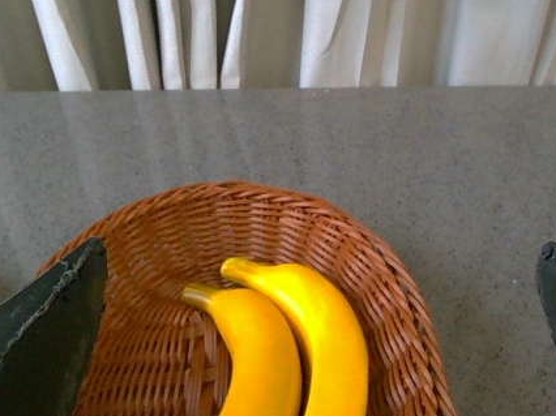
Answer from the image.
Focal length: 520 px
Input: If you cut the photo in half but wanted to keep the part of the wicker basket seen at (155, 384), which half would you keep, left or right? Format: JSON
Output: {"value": "left"}
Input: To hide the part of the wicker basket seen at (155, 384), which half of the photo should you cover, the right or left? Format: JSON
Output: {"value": "left"}
